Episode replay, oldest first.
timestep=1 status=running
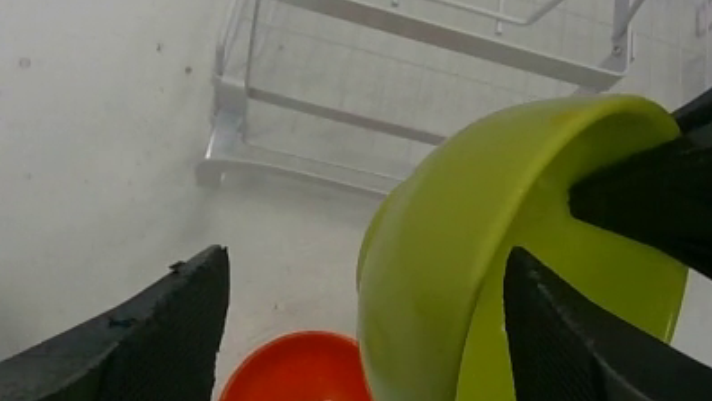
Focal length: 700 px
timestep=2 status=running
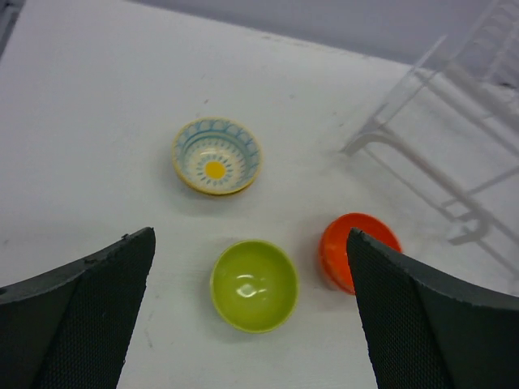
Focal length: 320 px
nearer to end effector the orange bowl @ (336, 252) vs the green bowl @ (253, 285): the green bowl
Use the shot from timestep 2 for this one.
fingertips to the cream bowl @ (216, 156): 35 cm
